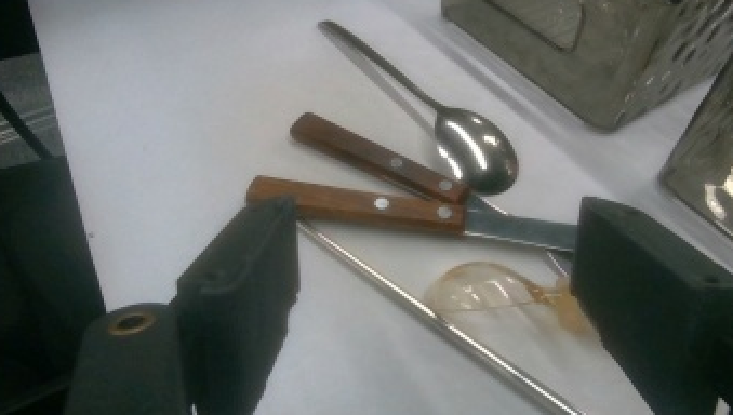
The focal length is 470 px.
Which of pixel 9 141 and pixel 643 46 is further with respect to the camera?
pixel 9 141

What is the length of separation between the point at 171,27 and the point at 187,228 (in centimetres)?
17.8

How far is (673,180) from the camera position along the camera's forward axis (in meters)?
0.212

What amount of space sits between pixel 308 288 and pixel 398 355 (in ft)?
0.153

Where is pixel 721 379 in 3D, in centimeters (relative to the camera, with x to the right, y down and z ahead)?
(5.2, 2.5, 6.6)

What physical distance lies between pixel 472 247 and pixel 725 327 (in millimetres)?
140

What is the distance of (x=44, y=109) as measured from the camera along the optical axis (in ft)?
4.001

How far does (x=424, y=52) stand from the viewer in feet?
0.973

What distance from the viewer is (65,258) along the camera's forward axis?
295 mm

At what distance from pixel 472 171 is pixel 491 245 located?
39 millimetres

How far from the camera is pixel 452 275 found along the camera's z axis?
0.193 meters

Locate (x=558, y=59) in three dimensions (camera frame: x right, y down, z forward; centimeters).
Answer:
(10.3, -7.9, 24.3)

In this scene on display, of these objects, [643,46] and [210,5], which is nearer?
[643,46]

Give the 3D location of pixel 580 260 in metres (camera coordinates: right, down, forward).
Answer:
(0.044, 0.011, 0.095)

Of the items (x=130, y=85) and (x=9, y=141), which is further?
(x=9, y=141)

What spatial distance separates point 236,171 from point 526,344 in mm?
157

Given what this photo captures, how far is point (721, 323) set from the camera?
6.5 centimetres

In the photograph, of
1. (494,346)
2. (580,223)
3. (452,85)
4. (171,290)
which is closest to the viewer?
(580,223)

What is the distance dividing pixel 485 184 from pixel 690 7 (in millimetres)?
117

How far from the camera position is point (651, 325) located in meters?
0.074

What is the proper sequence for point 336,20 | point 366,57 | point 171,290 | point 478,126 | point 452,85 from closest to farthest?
1. point 171,290
2. point 478,126
3. point 452,85
4. point 366,57
5. point 336,20

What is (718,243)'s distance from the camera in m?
0.199

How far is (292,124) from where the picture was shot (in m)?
0.245
